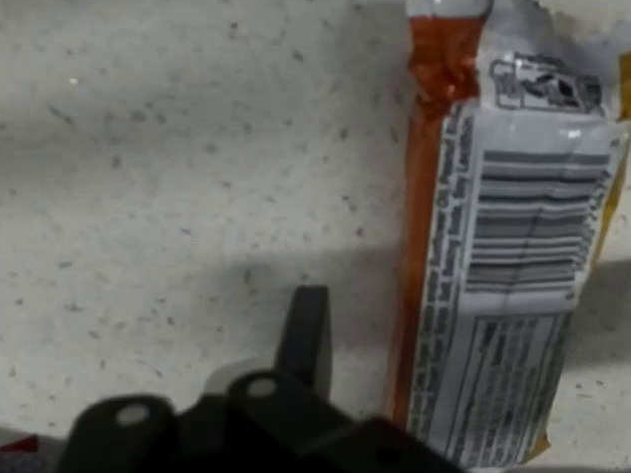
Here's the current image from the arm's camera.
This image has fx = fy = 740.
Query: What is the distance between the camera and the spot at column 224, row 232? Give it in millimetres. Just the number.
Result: 172
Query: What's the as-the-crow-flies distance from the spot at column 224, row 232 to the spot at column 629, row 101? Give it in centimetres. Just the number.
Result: 9.2
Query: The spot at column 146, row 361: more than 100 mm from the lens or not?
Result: yes
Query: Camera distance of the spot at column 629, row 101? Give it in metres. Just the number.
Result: 0.133
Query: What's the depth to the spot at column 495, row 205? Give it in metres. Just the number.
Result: 0.140
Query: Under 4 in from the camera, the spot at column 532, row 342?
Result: no
